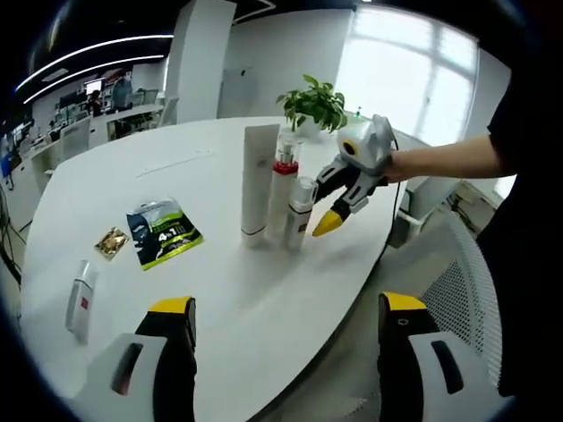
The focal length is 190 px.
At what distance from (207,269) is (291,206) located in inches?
6.03

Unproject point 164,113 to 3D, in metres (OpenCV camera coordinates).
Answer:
(-1.134, -0.927, 1.391)

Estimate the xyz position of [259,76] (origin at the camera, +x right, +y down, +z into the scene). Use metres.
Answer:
(-0.401, -2.292, 2.630)

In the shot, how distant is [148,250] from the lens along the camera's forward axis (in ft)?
0.814

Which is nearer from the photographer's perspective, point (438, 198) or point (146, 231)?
point (146, 231)

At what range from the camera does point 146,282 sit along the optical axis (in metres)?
0.206

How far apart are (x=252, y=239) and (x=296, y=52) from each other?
9.964ft

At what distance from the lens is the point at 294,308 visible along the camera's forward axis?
0.228 metres

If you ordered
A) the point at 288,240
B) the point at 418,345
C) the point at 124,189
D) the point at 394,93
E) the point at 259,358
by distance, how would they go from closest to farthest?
the point at 418,345, the point at 259,358, the point at 288,240, the point at 124,189, the point at 394,93

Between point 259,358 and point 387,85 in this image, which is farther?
point 387,85

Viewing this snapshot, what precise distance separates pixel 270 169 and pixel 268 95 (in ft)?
10.087

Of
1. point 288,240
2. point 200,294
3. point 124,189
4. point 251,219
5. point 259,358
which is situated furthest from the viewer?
point 124,189

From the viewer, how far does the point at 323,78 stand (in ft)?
6.897

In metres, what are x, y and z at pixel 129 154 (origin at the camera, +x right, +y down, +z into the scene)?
(-0.590, -0.218, 0.533)

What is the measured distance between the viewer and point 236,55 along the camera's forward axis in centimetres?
267.1

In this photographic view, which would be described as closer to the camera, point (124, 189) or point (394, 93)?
point (124, 189)

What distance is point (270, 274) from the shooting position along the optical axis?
268 mm

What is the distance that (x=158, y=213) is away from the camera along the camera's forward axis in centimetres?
31.7

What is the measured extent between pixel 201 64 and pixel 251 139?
10.090ft

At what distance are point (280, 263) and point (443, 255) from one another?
24.4 cm

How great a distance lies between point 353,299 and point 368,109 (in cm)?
244.4

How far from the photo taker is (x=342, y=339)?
201mm

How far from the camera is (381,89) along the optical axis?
1.748 metres
